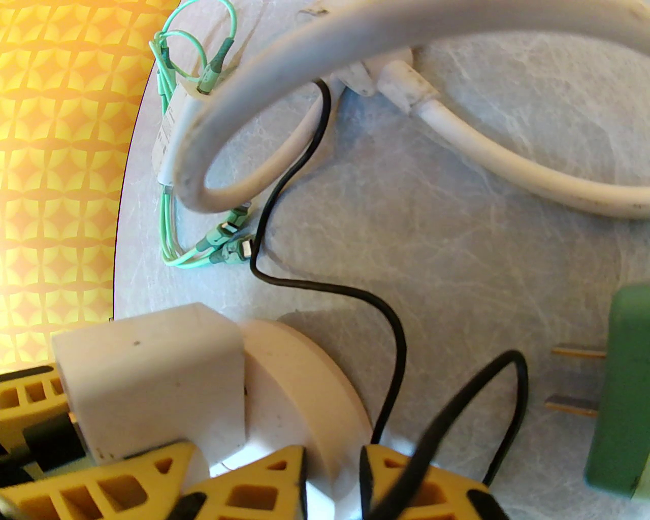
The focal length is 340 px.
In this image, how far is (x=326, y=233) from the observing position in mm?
120

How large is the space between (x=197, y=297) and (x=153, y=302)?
101 mm

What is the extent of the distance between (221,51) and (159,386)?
18.1cm

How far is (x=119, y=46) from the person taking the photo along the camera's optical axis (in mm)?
323

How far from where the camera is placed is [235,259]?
0.16 m

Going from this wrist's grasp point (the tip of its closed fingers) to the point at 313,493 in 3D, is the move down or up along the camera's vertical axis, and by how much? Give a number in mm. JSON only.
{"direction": "down", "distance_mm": 20}

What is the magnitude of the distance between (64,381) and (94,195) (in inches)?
18.45

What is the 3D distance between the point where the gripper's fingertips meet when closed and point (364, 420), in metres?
0.02

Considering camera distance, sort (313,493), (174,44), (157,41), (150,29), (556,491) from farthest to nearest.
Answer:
(150,29), (174,44), (157,41), (313,493), (556,491)

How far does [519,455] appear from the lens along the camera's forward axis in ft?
0.23

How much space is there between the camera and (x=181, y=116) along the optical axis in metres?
0.16

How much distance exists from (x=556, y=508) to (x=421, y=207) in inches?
3.94

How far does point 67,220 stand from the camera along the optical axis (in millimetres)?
381

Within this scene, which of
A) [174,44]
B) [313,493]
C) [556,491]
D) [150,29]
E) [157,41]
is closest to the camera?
[556,491]

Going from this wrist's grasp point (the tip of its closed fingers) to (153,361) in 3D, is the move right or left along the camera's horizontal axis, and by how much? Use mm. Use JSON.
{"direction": "left", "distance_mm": 41}

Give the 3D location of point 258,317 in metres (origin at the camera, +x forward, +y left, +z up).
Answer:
(0.150, 0.030, -0.018)

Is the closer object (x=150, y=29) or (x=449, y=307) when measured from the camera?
(x=449, y=307)

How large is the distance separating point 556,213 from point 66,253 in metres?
0.56

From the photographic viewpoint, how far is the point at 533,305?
0.236 ft

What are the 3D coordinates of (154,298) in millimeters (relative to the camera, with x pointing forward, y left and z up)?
(264, 147, -19)

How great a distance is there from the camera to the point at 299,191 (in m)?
0.13

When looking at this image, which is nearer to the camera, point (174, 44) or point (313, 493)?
point (313, 493)

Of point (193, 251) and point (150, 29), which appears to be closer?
point (193, 251)

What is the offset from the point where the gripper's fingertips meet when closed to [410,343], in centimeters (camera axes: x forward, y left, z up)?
(0.8, -2.2, 2.9)

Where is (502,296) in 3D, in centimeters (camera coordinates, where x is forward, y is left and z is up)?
(7.8, -4.5, -0.5)

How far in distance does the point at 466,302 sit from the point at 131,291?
0.35 meters

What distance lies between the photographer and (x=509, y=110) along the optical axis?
7.2 cm
